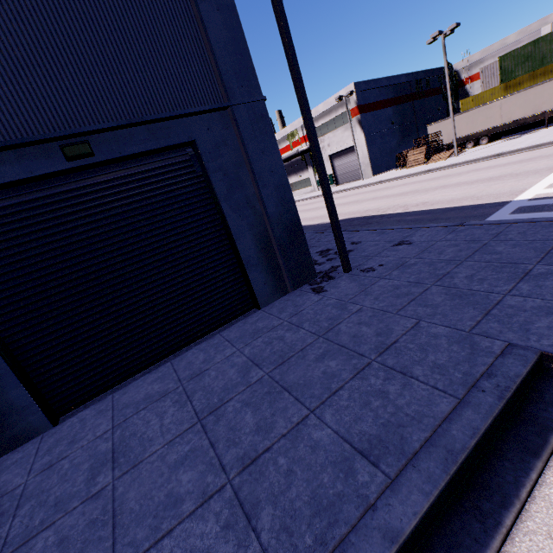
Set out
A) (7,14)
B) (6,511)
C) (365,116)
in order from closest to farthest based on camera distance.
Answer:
(6,511), (7,14), (365,116)

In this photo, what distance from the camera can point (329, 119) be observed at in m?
37.7

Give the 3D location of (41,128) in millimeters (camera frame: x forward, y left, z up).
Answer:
(4953, 4218, 2655)

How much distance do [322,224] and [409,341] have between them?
1392cm

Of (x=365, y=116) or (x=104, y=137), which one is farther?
(x=365, y=116)

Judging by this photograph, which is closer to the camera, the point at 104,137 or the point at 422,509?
the point at 422,509

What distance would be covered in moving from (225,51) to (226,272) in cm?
510

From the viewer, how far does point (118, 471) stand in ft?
12.5

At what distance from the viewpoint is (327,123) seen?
125ft

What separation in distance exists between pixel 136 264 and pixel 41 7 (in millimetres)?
4726

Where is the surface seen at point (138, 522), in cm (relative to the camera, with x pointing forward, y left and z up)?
(304, 152, -271)

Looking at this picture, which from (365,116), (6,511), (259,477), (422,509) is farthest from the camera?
(365,116)

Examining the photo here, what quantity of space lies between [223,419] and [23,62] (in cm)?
683

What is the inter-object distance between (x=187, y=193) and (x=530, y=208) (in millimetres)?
10230

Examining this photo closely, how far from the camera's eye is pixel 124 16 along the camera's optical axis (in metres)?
5.41

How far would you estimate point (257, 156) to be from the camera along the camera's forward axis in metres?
6.90

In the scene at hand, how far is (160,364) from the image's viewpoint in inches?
260

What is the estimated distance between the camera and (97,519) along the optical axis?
3.24 meters

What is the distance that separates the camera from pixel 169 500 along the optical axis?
125 inches

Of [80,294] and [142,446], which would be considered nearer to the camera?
[142,446]

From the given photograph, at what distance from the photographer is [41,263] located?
541 cm

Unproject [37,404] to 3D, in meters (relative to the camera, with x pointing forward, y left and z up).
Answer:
(5.34, 4.61, -2.48)

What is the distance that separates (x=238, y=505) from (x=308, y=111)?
7.45m
